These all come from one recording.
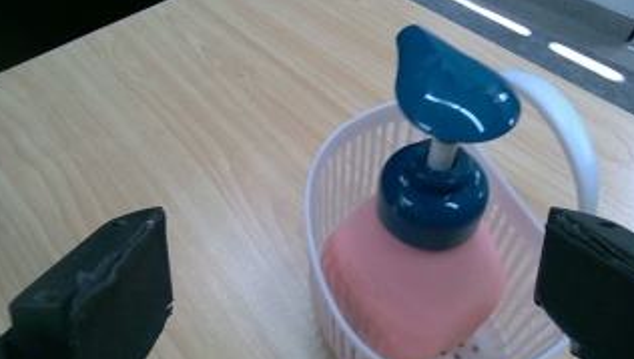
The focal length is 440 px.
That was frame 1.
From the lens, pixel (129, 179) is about 32.7cm away.
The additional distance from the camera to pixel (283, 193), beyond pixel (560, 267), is 22.7cm.
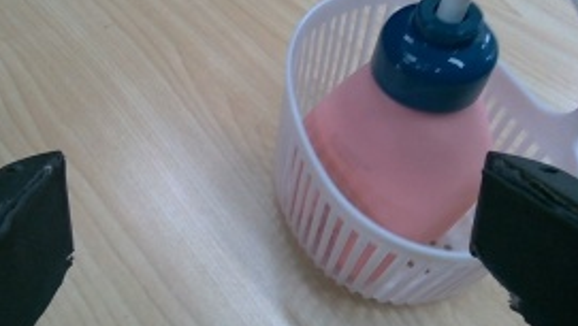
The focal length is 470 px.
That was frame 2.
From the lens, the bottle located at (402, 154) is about 17.0cm away.
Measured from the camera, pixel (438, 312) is 24.1cm away.
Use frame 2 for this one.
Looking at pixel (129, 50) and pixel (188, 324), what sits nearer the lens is pixel (188, 324).
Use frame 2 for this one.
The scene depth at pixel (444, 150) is 17.0cm.
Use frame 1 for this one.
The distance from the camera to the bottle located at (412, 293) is 16.1cm.
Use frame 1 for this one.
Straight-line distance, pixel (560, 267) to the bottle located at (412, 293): 8.0cm.
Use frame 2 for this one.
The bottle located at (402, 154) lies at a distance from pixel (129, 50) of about 23.5cm.
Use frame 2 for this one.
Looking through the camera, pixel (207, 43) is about 33.3cm away.
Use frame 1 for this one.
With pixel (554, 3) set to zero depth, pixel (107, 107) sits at -108.8cm.
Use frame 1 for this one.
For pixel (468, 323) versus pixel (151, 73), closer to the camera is pixel (468, 323).
